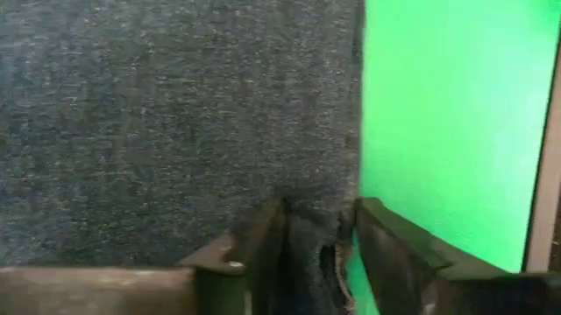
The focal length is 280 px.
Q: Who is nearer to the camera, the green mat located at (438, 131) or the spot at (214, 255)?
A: The spot at (214, 255) is closer.
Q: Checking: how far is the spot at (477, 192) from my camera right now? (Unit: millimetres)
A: That's 104 mm.
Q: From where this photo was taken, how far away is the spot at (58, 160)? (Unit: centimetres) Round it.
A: Roughly 10 cm from the viewpoint.
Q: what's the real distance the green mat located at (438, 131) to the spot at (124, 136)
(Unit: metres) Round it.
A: Somewhere around 0.12 m.
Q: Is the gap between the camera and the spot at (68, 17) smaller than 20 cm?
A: Yes.
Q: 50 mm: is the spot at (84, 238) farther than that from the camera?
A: Yes.
